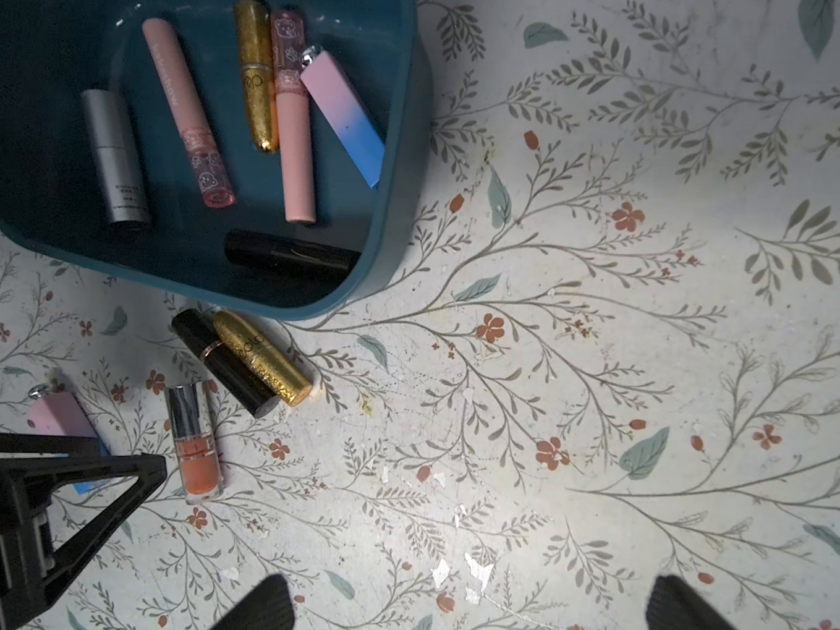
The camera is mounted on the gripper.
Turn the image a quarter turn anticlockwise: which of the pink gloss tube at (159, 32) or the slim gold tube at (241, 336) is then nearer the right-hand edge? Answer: the slim gold tube
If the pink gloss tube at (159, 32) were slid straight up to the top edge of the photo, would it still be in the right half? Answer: no
